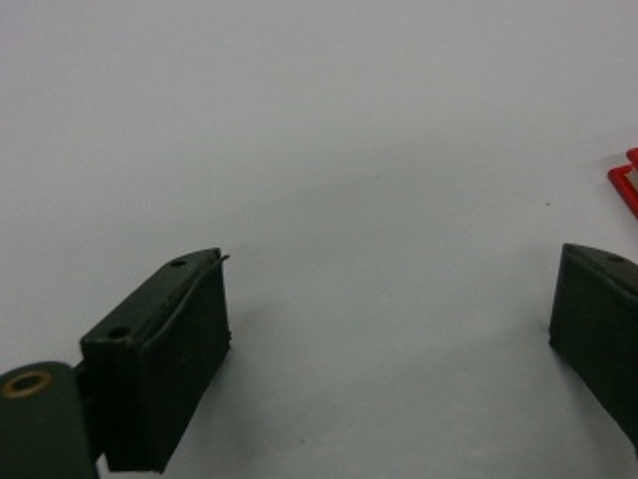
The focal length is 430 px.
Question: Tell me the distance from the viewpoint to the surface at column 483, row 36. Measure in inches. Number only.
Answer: 6.0

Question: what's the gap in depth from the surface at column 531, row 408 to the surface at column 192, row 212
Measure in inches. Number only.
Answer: 1.5

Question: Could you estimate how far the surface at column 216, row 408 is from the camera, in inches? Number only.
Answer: 3.9

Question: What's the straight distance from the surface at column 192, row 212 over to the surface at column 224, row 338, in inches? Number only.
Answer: 1.6

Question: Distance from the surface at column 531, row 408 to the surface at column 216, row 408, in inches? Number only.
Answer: 2.7

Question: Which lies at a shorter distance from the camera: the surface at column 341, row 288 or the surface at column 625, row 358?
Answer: surface at column 625, row 358

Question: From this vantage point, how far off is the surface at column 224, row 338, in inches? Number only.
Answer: 4.0

